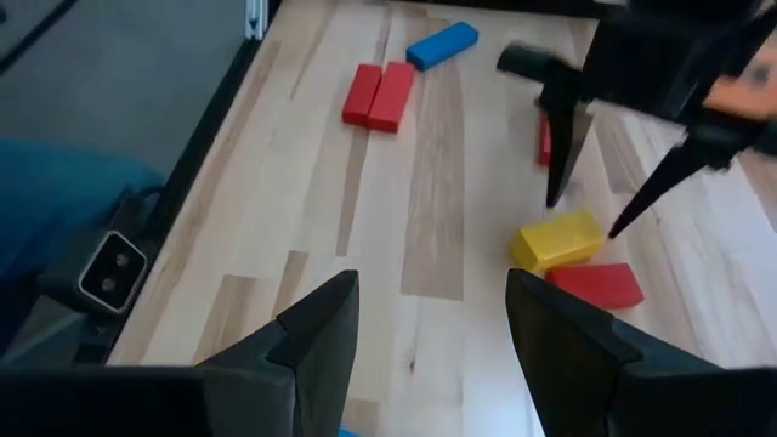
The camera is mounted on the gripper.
> Looking through the back of a transparency of this image, is the yellow block at (556, 243) on the left or right of the red block at (392, 96)?
Left.
> If the yellow block at (556, 243) had been mistakenly moved to exactly where the red block at (392, 96) is, which way would it need to go back in the image, left or right?
Right.
